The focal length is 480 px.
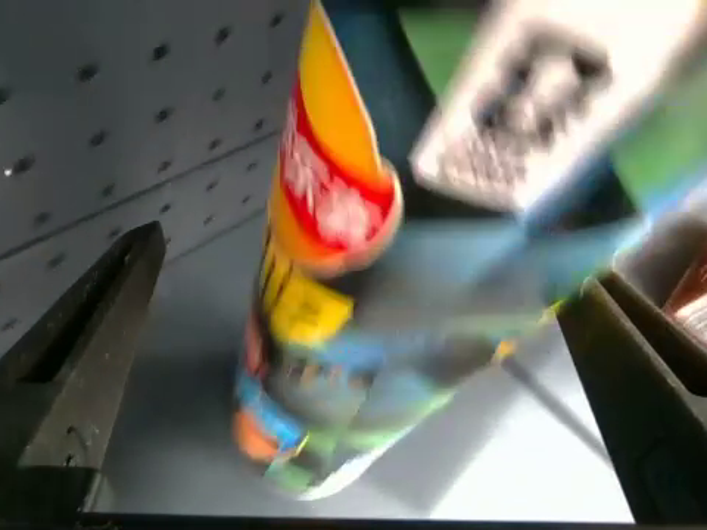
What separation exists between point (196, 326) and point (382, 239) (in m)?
0.158

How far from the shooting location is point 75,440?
77 millimetres

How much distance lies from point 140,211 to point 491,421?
0.180 meters

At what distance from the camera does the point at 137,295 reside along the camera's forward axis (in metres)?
0.104

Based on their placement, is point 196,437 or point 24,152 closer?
point 24,152

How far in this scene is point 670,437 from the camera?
3.34 inches

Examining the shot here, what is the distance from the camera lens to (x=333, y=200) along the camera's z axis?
0.248 feet

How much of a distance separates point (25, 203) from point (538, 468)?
0.750 ft

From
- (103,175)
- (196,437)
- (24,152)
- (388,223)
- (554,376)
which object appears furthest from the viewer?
(554,376)

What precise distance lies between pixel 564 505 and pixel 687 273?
0.670 ft

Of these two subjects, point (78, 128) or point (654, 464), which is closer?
point (654, 464)

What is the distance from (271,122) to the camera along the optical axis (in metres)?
0.211

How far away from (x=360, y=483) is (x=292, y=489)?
3.9cm

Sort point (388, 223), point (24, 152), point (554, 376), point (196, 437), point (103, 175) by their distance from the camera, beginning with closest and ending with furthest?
point (388, 223) < point (24, 152) < point (103, 175) < point (196, 437) < point (554, 376)

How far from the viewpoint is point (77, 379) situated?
7.7 cm

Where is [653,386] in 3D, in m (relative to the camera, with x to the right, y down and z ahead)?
(0.050, 0.021, 0.088)

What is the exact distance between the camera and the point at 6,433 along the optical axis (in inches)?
2.53

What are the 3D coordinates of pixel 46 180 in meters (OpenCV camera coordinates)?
(-0.093, -0.026, 0.141)

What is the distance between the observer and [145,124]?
0.157m

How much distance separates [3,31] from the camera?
4.11 inches

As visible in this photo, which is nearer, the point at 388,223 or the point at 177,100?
the point at 388,223

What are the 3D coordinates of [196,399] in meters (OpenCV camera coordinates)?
(-0.064, 0.054, 0.194)

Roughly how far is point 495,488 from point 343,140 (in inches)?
7.70
